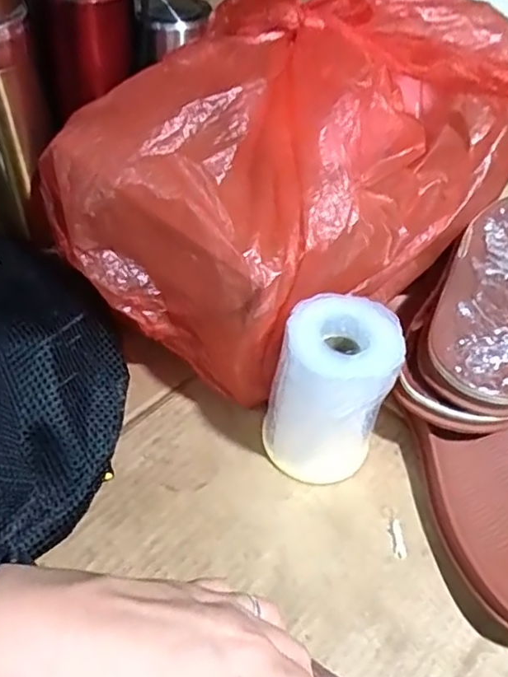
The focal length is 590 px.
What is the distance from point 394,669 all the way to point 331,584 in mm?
53

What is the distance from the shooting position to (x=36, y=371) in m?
0.335

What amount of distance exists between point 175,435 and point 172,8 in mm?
332

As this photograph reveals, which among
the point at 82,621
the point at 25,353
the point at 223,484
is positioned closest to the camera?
the point at 82,621

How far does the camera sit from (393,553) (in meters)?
0.348

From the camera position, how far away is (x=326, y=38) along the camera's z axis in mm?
383

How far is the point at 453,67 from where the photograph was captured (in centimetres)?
35.5

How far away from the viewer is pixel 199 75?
377 mm

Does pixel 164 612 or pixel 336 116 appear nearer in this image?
pixel 164 612

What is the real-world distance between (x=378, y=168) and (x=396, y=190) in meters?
0.018

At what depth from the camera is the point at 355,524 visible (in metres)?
0.359

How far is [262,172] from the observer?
347 mm

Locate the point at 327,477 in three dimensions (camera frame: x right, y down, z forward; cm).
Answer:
(4.7, 8.9, 37.6)

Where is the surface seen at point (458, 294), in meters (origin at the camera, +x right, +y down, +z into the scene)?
(0.141, -0.030, 0.419)

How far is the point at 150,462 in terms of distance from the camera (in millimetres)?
375

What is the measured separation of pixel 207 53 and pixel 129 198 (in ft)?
0.385

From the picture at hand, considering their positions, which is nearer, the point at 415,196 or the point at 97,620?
the point at 97,620

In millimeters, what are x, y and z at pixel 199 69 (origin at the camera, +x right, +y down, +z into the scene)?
(-35, -170, 379)

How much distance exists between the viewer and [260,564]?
33.8 cm

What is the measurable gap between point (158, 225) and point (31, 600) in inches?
8.56

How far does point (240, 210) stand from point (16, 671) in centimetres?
24.5

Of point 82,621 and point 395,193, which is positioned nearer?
point 82,621

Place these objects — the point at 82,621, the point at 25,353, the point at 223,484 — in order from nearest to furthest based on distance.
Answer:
the point at 82,621, the point at 25,353, the point at 223,484
